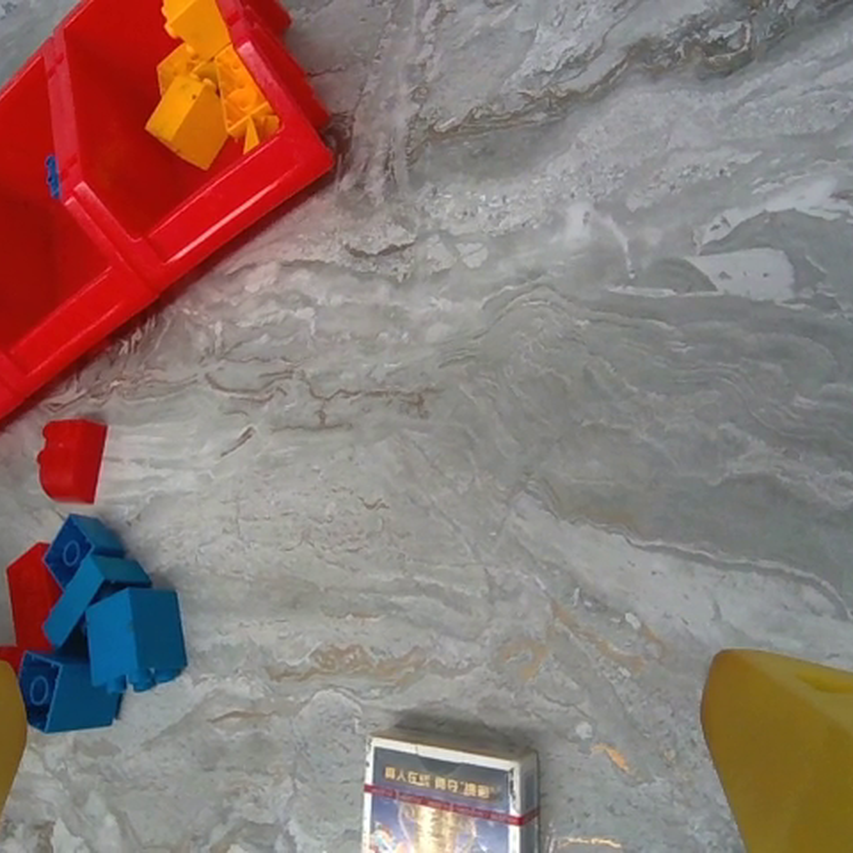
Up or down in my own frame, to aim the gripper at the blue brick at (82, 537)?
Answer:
down
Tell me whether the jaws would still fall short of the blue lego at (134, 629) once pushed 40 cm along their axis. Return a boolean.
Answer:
false
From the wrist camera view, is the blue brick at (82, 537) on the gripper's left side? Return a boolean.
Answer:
true
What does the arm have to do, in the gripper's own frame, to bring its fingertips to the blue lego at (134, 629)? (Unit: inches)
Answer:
left by 4.1 in, down by 5.9 in, forward by 7.1 in
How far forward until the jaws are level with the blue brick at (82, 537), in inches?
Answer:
about 9.5 in
